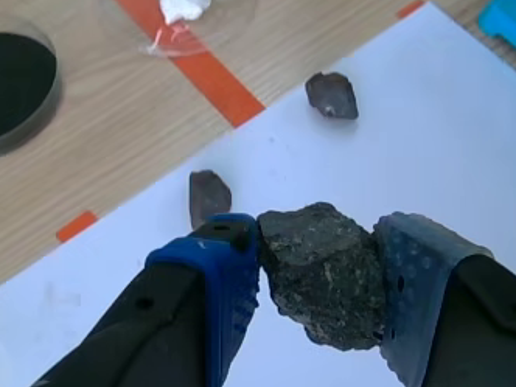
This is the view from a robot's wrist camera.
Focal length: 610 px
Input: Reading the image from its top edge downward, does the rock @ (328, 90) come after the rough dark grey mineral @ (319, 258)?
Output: No
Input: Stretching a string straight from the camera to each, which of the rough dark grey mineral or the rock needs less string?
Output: The rough dark grey mineral
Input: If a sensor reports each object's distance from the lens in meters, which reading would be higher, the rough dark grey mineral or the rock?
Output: The rock
